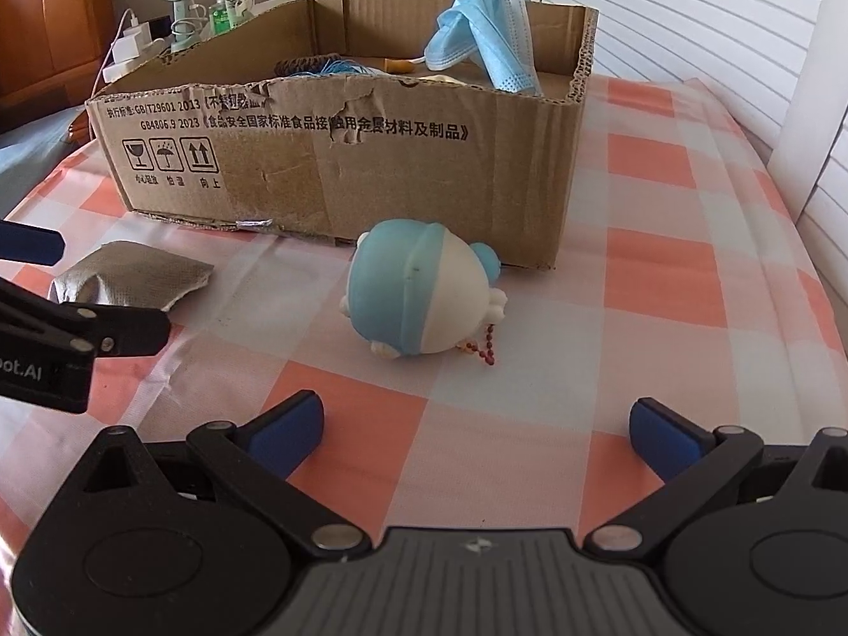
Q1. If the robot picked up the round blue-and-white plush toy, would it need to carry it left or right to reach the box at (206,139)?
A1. left

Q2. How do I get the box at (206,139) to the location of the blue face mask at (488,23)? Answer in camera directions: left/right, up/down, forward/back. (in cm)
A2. right: 12.9, up: 9.0, forward: 7.0

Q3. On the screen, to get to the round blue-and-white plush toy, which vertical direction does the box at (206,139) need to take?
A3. down

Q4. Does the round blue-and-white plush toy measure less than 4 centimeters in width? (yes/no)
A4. No

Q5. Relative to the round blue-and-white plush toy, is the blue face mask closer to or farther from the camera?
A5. farther

